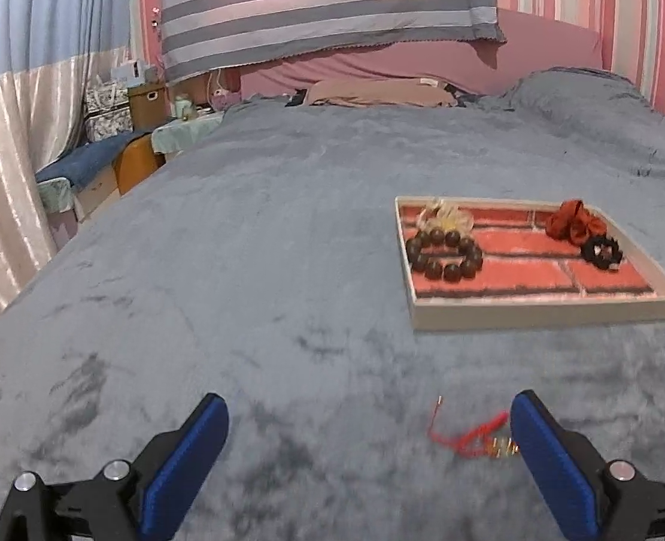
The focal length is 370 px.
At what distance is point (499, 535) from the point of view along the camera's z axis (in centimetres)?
16.1

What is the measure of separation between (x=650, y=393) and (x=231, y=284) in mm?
440

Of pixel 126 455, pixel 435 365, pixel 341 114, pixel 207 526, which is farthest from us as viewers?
pixel 341 114

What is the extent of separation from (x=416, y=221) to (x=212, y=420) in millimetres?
435

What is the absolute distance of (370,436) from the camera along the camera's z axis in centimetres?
23.6

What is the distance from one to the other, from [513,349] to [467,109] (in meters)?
1.328

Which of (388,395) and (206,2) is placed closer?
(388,395)

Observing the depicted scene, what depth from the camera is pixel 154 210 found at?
0.612 meters

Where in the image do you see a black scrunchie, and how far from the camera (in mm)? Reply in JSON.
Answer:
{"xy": [601, 253], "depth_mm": 392}

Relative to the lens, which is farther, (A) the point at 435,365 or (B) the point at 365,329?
(B) the point at 365,329

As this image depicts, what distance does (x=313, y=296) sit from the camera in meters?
0.376

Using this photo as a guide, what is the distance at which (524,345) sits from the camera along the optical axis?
0.958 ft

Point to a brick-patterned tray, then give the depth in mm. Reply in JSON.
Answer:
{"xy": [546, 309], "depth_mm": 293}

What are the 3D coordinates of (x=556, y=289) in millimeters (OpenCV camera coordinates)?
(248, 19, 357)

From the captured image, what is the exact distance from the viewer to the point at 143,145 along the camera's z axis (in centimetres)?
163.8

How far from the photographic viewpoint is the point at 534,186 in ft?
2.037

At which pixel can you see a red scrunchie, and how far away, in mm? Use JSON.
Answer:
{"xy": [573, 219], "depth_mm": 423}

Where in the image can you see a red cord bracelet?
[467,439]

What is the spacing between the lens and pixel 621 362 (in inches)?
10.04

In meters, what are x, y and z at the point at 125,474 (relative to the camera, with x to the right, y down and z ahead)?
(-0.049, 0.046, 0.066)

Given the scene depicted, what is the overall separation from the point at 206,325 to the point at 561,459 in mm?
330

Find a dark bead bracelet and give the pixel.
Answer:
[445, 255]
